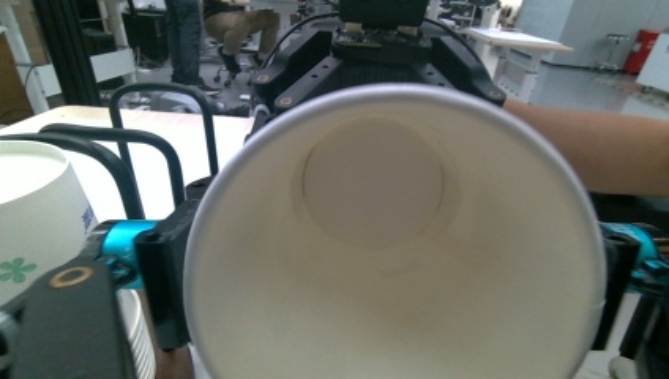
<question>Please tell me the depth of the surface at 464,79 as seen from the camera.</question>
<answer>Approximately 17.4 cm.</answer>
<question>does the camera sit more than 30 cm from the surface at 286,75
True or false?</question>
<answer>false</answer>
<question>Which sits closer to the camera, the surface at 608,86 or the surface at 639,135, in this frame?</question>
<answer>The surface at 639,135 is the nearer one.</answer>
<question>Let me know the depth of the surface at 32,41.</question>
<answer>Close to 186.0 cm.</answer>
